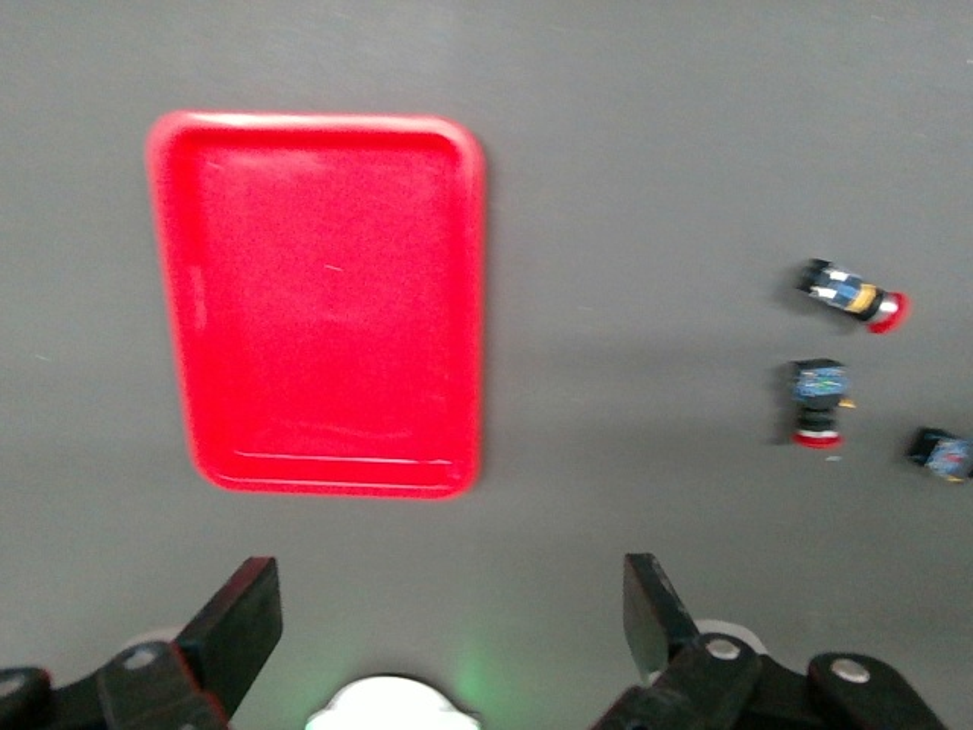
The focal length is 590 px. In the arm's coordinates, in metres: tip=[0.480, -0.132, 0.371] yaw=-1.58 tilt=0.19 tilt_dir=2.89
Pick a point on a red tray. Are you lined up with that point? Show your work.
Red tray: at (323, 236)
Spot straight below the gripper: (499, 325)
Gap right in the picture ≈ -0.152 m
Gap up in the picture ≈ 0.081 m
Picture right, in the arm's axes = (cos(yaw), sin(yaw)) = (cos(-1.58), sin(-1.58)) = (-0.009, -1.000)
Picture up, in the arm's axes = (-sin(yaw), cos(yaw)) = (1.000, -0.009)
Move = gap right · picture right + gap up · picture up = -0.152 · (-0.009, -1.000) + 0.081 · (1.000, -0.009) = (0.082, 0.151) m
Goal = tip + move = (0.480, -0.132) + (0.082, 0.151) = (0.562, 0.019) m
Length of the move = √(0.082² + 0.151²) = 0.172 m
Lined up (within 0.02 m)? 0.172 ≥ 0.02, so no
